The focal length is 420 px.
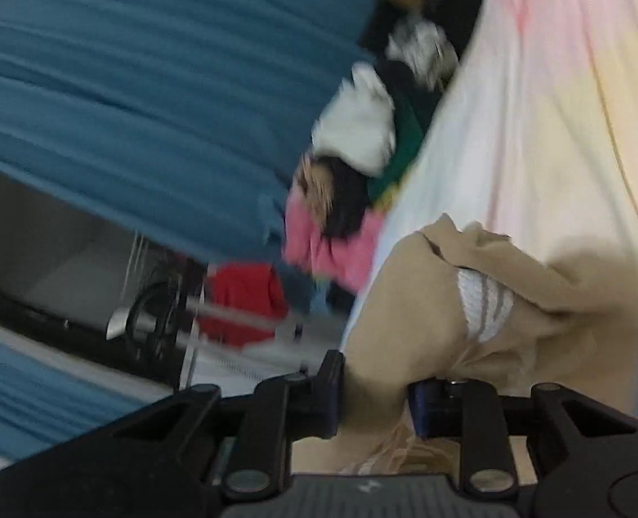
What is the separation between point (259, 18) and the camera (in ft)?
4.455

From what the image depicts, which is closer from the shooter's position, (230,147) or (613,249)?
(613,249)

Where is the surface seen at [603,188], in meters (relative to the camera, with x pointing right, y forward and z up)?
(0.242, 0.292, 0.062)

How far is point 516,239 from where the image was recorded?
0.386m

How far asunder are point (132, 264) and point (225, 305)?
703 millimetres

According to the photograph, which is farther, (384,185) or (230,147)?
(230,147)

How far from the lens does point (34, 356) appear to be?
1.563 meters

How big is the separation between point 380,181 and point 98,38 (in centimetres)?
120.1

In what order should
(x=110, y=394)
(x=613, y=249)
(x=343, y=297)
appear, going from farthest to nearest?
(x=110, y=394) > (x=343, y=297) > (x=613, y=249)

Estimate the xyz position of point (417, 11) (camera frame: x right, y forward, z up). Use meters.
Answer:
(0.321, 1.245, 0.874)

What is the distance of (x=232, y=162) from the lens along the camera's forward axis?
58.49 inches

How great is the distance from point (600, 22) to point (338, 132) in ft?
2.820

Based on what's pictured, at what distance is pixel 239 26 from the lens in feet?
4.446

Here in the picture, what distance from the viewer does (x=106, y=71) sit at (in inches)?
51.22

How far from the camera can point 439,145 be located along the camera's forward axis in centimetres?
58.4

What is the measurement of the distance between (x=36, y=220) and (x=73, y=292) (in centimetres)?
38.6

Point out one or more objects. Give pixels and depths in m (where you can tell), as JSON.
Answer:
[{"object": "curtain", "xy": [140, 55], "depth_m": 1.310}, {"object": "dark window", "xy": [45, 263]}]

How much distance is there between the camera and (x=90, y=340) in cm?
177.6
